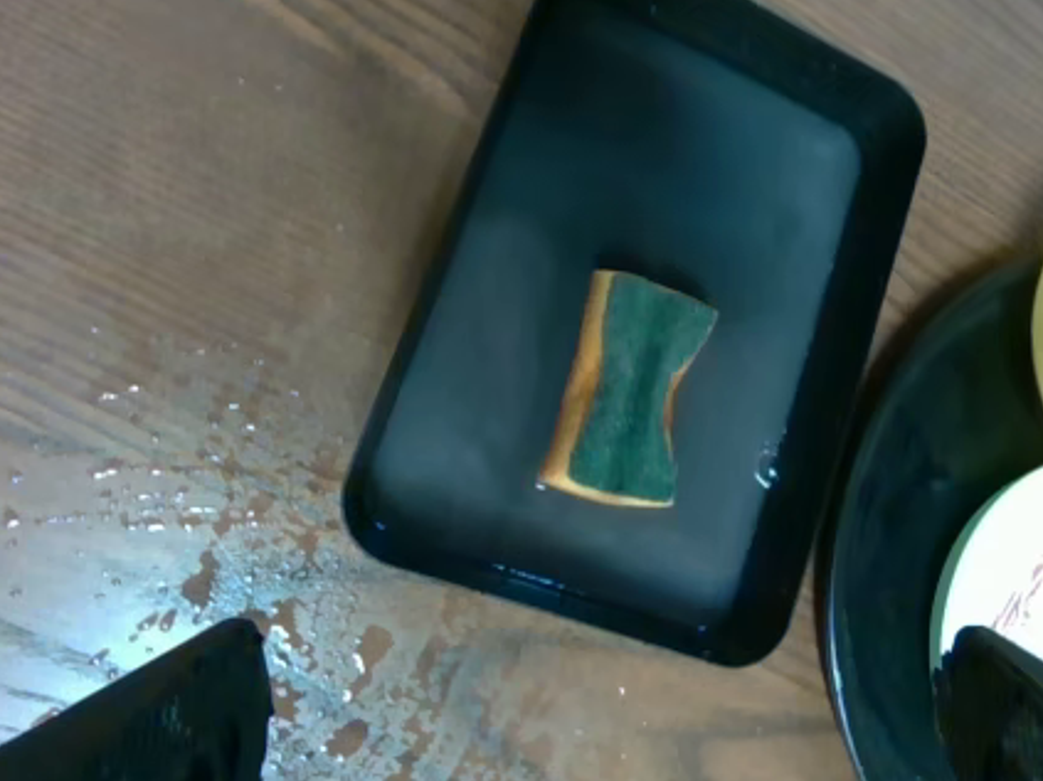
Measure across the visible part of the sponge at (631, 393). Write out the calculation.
Real size ~ 9.0 cm
Edges: (603, 501), (660, 286)
Size in pixels = sqrt((660 - 603)**2 + (501 - 286)**2) = 222 px
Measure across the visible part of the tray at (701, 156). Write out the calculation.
Real size ~ 27.6 cm
Edges: (548, 610), (750, 4)
Size in pixels = sqrt((750 - 548)**2 + (610 - 4)**2) = 639 px
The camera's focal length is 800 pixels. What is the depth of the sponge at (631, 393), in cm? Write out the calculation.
Depth = focal length * real size / size in pixels = 800 * 9.0 / 222 = 32.4 cm
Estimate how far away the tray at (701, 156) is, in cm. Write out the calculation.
Depth = focal length * real size / size in pixels = 800 * 27.6 / 639 = 34.6 cm
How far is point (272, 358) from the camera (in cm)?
31.3
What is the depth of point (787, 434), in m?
0.376
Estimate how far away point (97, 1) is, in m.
0.301
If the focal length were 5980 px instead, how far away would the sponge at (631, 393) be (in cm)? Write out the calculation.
Depth = focal length * real size / size in pixels = 5980 * 9.0 / 222 = 242.4 cm
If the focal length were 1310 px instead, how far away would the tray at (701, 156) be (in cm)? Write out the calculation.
Depth = focal length * real size / size in pixels = 1310 * 27.6 / 639 = 56.6 cm
